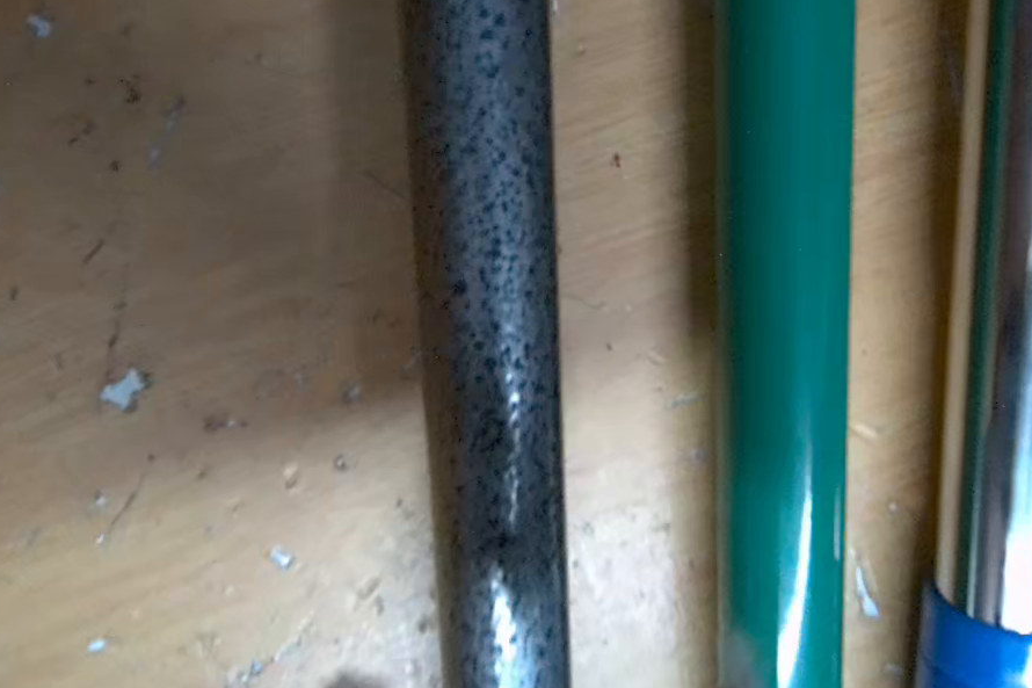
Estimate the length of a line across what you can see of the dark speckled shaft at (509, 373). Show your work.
True span ≈ 1.9 cm
Edge pixels: (426, 376), (558, 372)
Span in the image = √((558 − 426)² + (376 − 372)²) = 132 px
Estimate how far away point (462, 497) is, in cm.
11.5
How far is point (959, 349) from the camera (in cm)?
13.9
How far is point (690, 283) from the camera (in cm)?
14.1
